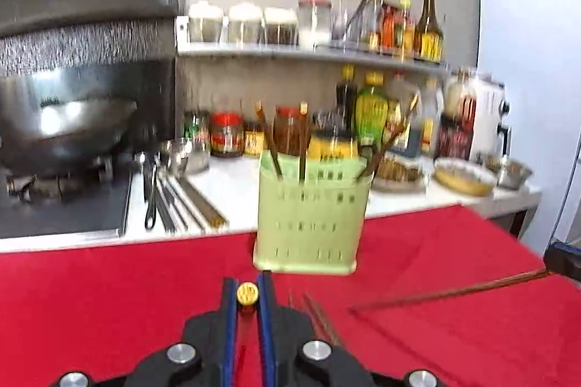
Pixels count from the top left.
what is distance of the light green perforated utensil holder to the camera
A: 5.9 in
B: 9.8 in
C: 26.8 in
D: 16.2 in
Answer: D
Tell me if the light green perforated utensil holder would slide into a 4 in opening without touching the sides.
A: No
B: Yes
Answer: A
